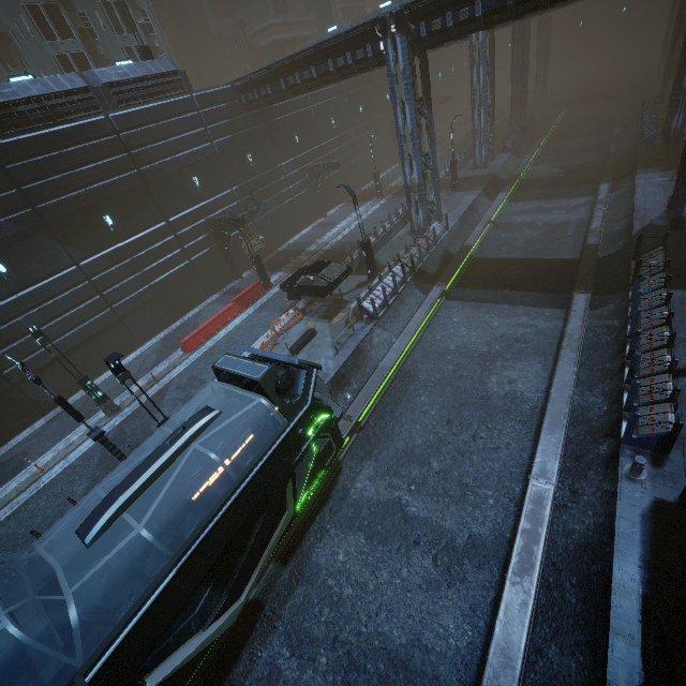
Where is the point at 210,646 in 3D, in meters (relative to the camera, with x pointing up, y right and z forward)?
(-7.43, -3.24, 8.39)

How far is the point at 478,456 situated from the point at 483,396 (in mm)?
2743

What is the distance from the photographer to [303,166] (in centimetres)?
3177

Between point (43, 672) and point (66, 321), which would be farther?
point (66, 321)

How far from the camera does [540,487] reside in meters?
9.63

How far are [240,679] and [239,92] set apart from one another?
31602mm

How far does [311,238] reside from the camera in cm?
3055

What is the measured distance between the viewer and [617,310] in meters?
14.4

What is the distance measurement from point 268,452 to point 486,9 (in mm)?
20976

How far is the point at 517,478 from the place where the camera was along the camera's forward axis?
35.1 ft

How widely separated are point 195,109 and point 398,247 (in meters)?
16.4

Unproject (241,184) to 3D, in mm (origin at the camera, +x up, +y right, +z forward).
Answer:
(12301, -7881, 26688)

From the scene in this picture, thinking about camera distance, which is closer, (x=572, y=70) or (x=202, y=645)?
(x=202, y=645)

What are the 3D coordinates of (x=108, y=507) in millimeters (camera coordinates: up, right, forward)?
(-3215, -4577, 6703)

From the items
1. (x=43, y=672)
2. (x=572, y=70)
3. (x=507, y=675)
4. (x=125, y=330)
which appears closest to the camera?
(x=43, y=672)

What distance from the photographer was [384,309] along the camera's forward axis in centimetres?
1823

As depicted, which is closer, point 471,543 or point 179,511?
point 179,511

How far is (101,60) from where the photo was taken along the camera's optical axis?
30.7 metres

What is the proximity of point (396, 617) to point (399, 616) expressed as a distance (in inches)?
3.4

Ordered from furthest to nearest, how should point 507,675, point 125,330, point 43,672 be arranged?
point 125,330, point 507,675, point 43,672

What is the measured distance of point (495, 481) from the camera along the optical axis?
35.4 feet

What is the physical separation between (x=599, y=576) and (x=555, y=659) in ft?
6.61

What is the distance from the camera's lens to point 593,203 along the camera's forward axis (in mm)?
23969
